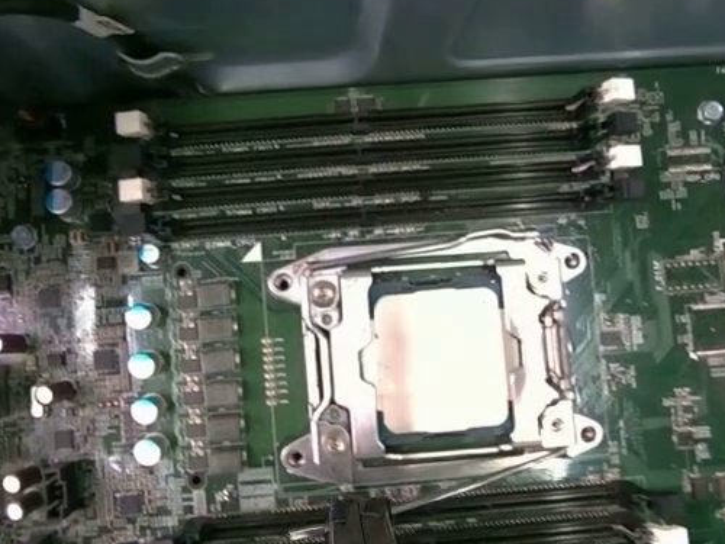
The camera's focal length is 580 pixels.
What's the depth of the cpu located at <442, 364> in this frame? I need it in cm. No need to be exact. 18 cm.
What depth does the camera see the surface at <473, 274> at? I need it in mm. 186 mm.
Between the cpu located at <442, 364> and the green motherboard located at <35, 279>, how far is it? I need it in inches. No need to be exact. 5 in.
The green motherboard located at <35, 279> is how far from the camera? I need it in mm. 179 mm.
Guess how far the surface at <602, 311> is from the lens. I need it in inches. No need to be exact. 8 in.
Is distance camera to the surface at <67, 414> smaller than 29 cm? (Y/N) Y.
